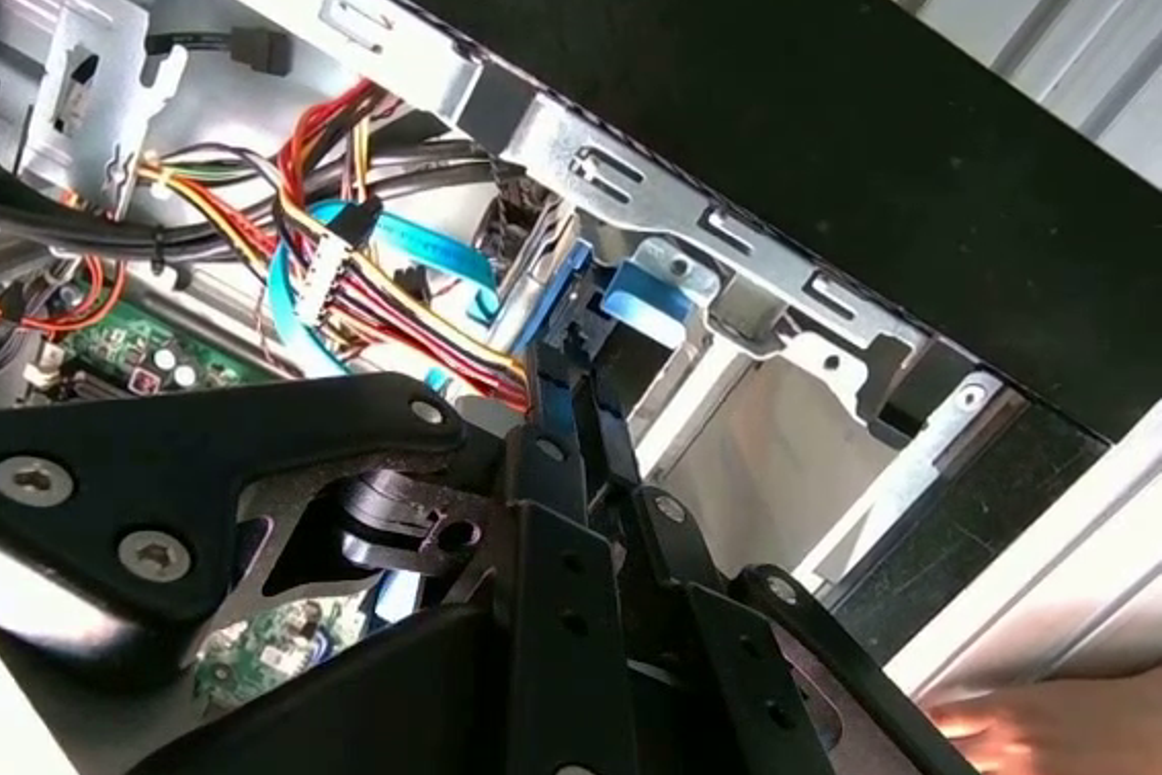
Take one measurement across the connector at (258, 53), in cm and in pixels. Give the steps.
True size ≈ 2.1 cm
Edges: (230, 53), (292, 53)
Size in the image = 292 - 230 = 62 px
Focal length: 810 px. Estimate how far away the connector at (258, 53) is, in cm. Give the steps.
Depth = focal length · true size / size in the image = 810 · 2.1 / 62 = 27.4 cm
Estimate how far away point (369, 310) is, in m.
0.16
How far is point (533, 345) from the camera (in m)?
0.16
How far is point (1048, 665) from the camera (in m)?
0.38
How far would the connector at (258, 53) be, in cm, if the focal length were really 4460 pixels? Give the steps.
Depth = focal length · true size / size in the image = 4460 · 2.1 / 62 = 151.1 cm
